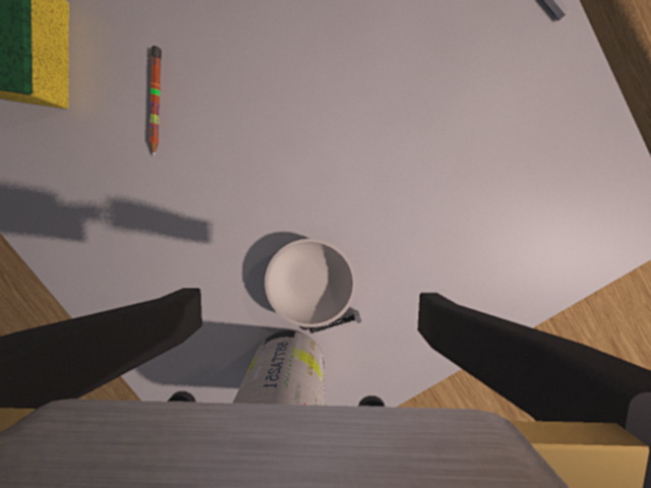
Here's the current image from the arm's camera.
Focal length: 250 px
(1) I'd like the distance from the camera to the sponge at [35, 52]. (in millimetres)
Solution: I'd say 206 mm.
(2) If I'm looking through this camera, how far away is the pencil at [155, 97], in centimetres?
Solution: 23.1 cm, roughly.
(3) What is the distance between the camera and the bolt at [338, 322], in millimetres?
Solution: Somewhere near 261 mm.
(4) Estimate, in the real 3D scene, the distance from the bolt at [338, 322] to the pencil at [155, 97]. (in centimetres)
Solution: About 27.6 cm, straight-line.
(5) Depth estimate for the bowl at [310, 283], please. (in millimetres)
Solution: Around 259 mm.
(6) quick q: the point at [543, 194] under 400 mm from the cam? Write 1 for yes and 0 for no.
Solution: 1
